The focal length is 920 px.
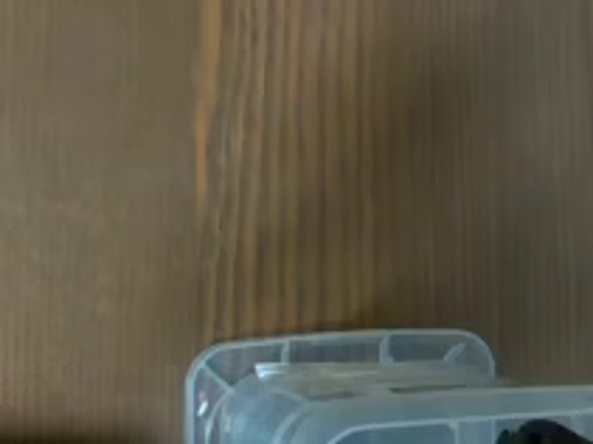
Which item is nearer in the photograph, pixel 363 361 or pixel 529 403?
pixel 529 403

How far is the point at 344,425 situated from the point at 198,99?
14.6cm

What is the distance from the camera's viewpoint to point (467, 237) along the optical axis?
0.441 m

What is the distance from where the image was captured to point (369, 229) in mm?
421

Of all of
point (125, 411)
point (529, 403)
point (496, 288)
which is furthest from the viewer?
point (496, 288)

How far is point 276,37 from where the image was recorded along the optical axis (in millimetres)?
399

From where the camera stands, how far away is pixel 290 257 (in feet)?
1.331

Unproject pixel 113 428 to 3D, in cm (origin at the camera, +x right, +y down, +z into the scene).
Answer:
(-7.6, 8.5, 37.5)

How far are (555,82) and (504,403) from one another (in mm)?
179

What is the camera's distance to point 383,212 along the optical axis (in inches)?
16.67

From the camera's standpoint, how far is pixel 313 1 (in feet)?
1.331

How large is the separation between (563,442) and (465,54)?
1.185ft

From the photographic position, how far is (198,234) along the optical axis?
0.387 m

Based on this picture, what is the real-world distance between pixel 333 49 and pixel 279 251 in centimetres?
9.2

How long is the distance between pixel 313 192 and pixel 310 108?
3.7 centimetres

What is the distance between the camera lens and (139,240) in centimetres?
37.7

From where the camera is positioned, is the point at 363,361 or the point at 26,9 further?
the point at 363,361

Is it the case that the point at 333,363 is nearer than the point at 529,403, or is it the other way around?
the point at 529,403

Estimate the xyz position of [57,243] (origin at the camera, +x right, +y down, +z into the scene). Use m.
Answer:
(-0.097, 0.009, 0.362)

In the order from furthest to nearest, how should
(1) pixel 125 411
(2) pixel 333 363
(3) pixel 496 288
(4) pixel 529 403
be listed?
1. (3) pixel 496 288
2. (2) pixel 333 363
3. (1) pixel 125 411
4. (4) pixel 529 403

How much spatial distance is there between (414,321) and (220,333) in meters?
0.091

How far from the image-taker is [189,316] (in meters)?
0.388

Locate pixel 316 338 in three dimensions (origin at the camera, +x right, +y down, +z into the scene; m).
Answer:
(0.006, 0.049, 0.406)
